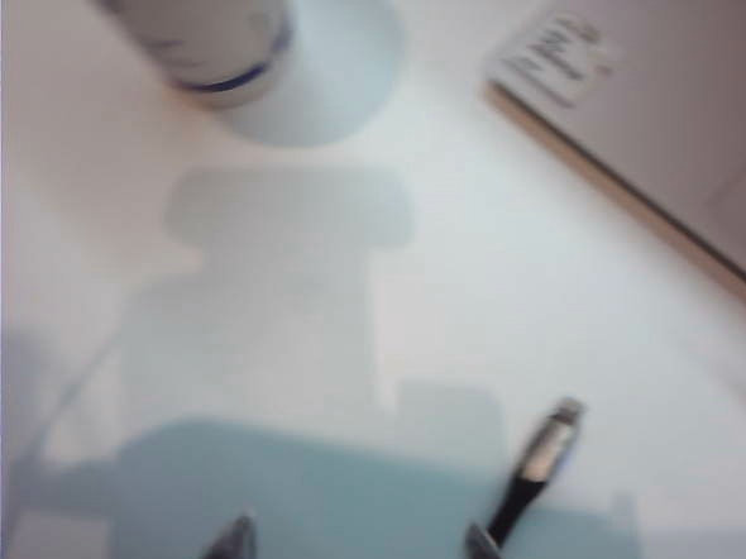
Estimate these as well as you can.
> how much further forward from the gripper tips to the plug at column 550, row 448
About 0.063 m, forward only.
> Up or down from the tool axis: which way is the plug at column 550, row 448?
Go down.
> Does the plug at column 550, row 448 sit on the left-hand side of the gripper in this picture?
no
